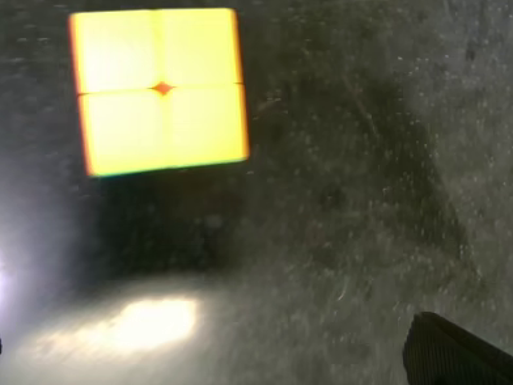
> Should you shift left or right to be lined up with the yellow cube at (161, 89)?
left
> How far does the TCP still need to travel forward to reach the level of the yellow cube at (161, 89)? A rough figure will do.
~6cm
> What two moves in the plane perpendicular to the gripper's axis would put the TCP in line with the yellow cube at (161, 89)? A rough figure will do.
left: 1cm; up: 4cm
